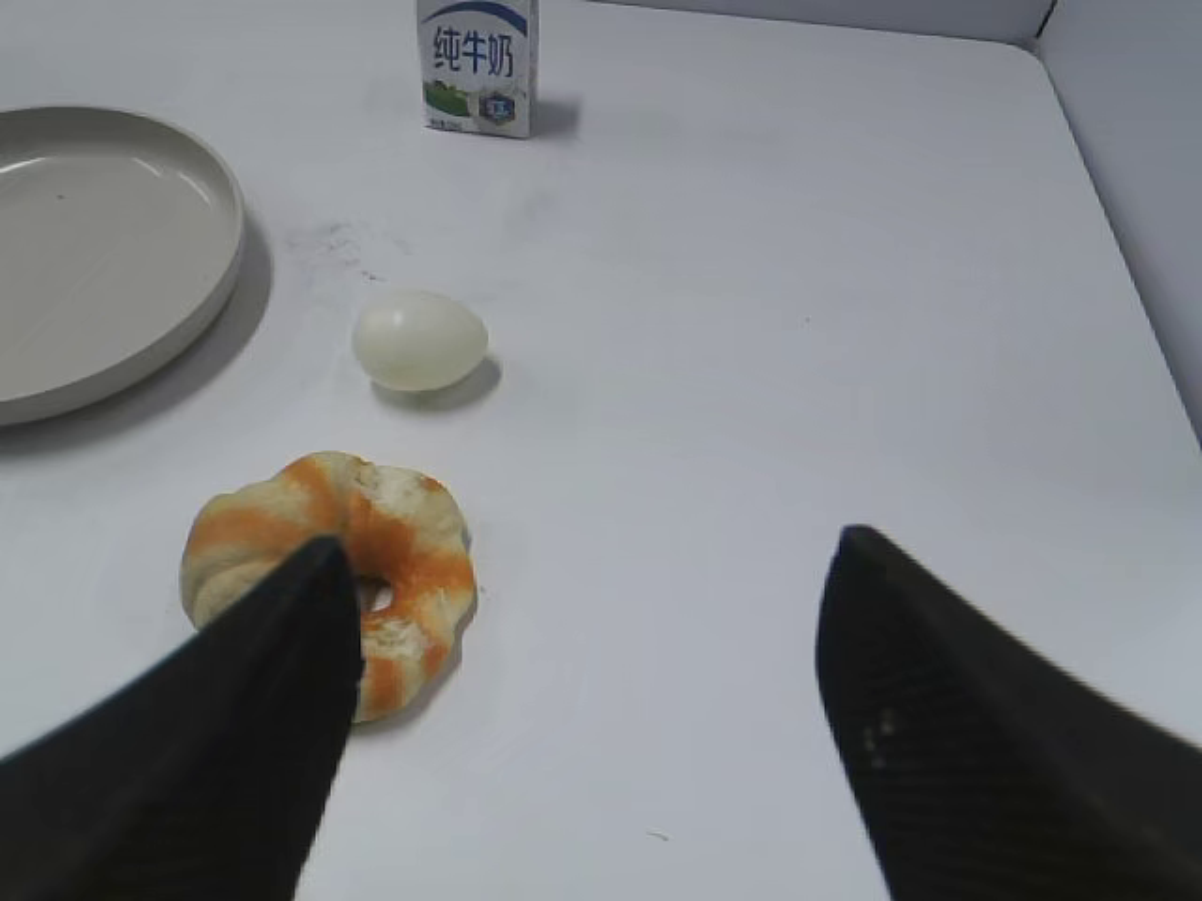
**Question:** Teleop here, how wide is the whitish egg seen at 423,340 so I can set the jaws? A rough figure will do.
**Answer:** Around 2 in, I'd say.

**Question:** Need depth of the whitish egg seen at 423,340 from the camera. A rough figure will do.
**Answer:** About 16 in from the camera.

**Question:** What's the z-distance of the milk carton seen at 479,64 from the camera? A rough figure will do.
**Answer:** I'd say 20 in.

